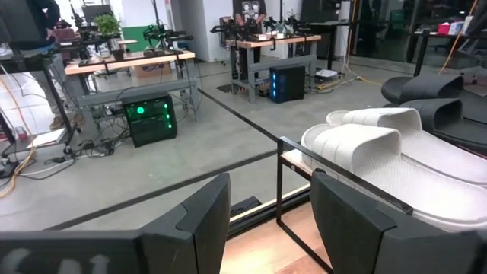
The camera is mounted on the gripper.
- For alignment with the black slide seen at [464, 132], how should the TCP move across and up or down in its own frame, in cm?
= right 31.9 and down 6.1
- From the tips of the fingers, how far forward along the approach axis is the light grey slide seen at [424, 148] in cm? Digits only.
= 22.4
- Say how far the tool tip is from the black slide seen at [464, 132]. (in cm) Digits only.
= 41.2
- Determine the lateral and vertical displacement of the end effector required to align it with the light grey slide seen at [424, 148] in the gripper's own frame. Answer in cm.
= right 24.1 and down 7.4
